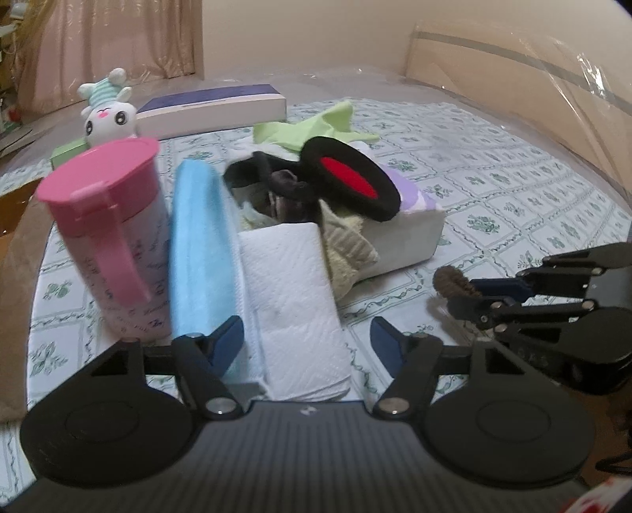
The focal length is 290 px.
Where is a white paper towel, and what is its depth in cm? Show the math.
Pixel: (306, 357)
Endpoints: (257, 321), (335, 305)
Span in pixels = sqrt((335 - 257)^2 + (321 - 305)^2) = 80 px
Actual span ≈ 5.1 cm
Depth = focal length * actual span / span in pixels = 290 * 5.1 / 80 = 18.5 cm
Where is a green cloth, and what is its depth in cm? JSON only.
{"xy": [334, 122], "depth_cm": 29.9}
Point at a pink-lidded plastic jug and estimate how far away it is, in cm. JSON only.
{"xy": [104, 198], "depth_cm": 12.3}
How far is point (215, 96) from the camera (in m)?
0.620
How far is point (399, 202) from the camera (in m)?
0.216
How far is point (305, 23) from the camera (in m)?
1.193
